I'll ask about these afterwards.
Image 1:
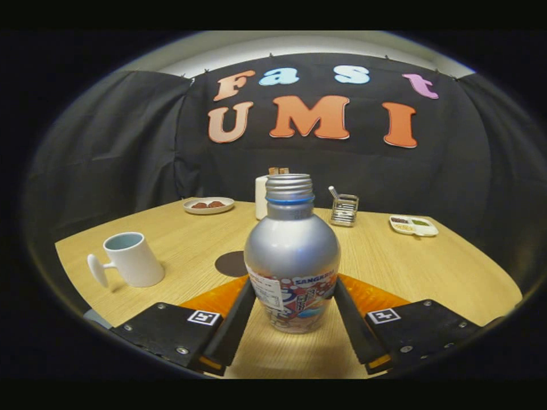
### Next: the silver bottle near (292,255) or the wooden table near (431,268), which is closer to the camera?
silver bottle

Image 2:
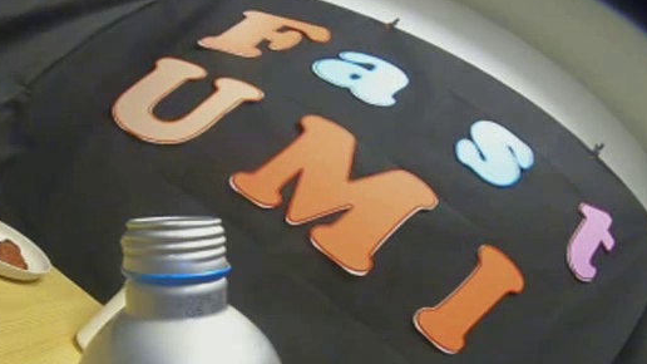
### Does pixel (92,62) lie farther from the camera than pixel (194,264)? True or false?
true

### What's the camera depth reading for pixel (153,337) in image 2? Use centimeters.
8.9

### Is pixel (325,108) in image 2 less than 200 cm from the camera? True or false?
true

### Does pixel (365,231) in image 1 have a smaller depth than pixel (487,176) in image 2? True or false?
true

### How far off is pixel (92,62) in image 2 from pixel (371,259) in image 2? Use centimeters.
79.5

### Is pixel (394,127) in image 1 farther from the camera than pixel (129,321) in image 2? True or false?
true

